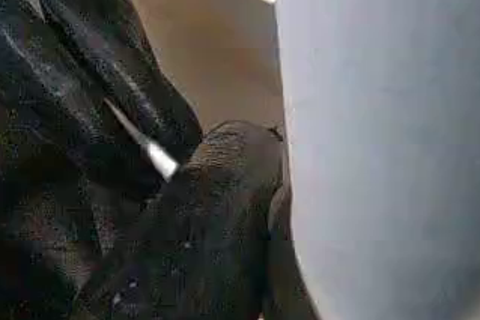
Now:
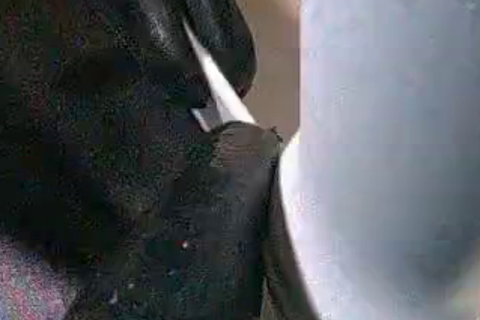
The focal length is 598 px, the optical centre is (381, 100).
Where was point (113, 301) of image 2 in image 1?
on the gripper
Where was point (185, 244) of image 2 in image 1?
on the gripper
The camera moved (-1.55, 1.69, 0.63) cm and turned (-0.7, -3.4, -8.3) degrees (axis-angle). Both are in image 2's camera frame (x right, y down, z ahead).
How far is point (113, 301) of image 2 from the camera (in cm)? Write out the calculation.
In image 1: it moves with the camera, so can't triangulate
Depth by eye ≈ 6.2 cm
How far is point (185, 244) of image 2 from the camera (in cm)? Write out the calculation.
In image 1: it moves with the camera, so can't triangulate
Depth by eye ≈ 7.1 cm
